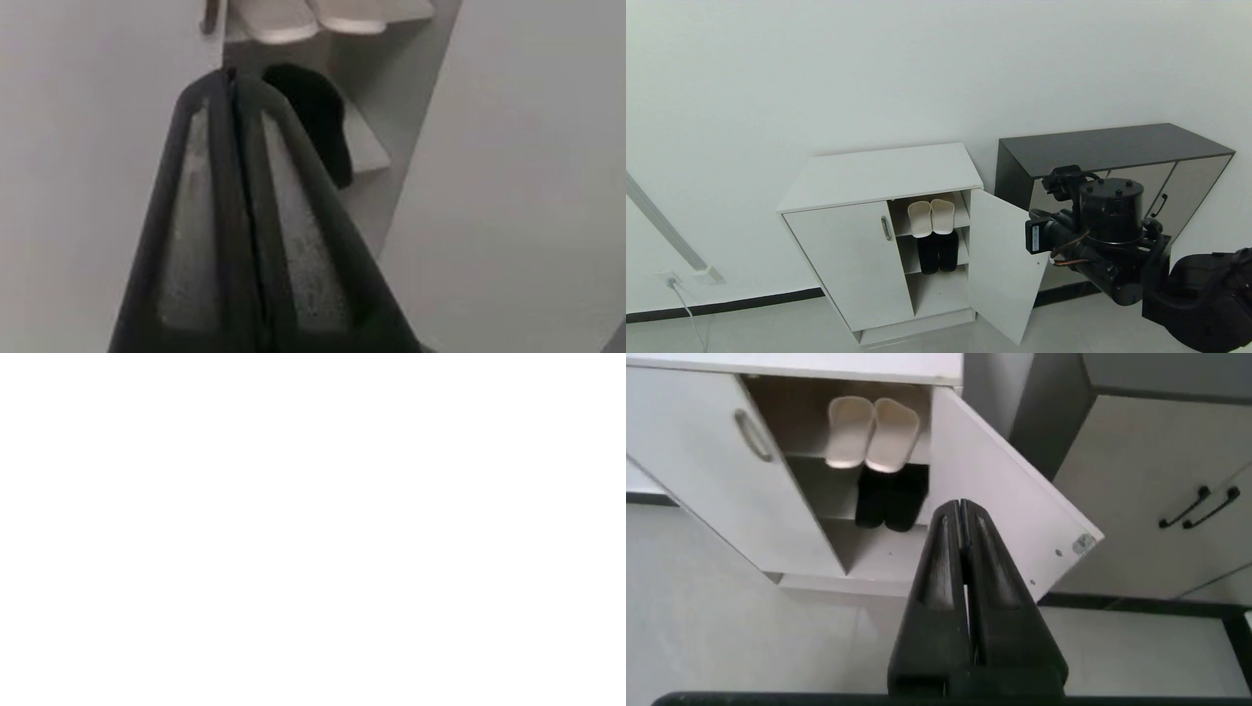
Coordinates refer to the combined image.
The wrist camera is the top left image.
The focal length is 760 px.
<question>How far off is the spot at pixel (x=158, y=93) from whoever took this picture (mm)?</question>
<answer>approximately 569 millimeters</answer>
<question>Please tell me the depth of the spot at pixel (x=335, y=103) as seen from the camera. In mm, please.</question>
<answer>approximately 864 millimeters</answer>
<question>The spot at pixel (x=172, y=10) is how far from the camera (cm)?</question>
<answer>approximately 52.1 centimeters</answer>
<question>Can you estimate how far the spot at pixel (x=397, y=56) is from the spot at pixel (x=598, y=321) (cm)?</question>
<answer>approximately 31.1 centimeters</answer>
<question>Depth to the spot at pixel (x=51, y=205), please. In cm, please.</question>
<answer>approximately 60.6 centimeters</answer>
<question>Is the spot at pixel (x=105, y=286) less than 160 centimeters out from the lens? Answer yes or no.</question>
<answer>yes</answer>
